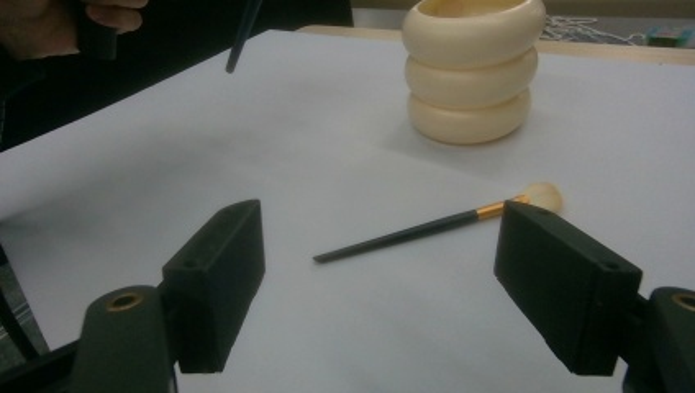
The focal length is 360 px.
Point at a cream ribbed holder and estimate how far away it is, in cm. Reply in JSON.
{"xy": [469, 36], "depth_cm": 23.6}
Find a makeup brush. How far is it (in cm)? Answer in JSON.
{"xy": [541, 195], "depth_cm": 23.1}
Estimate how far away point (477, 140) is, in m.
0.286
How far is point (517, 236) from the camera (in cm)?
9.4
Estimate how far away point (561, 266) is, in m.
0.077
